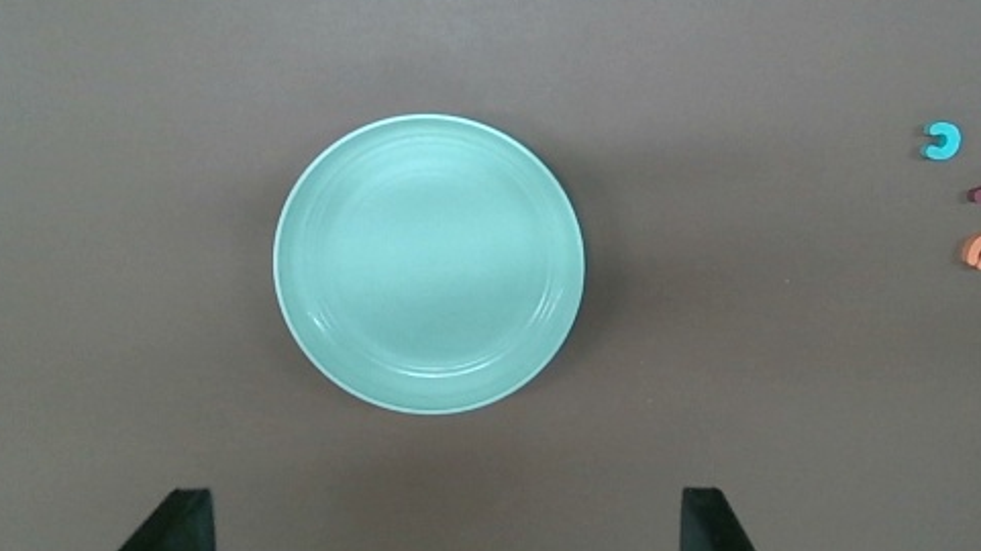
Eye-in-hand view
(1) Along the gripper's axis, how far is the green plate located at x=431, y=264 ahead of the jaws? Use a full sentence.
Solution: In the pointing direction, the distance still to close between the jaws and the green plate located at x=431, y=264 is 36.0 cm.
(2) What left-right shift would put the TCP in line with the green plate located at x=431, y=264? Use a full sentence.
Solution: The off-center distance of the green plate located at x=431, y=264 from the gripper centerline is 3.6 cm left.
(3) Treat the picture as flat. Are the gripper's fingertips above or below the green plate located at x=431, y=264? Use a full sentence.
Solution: The gripper's fingertips appear below the green plate located at x=431, y=264 in the picture.
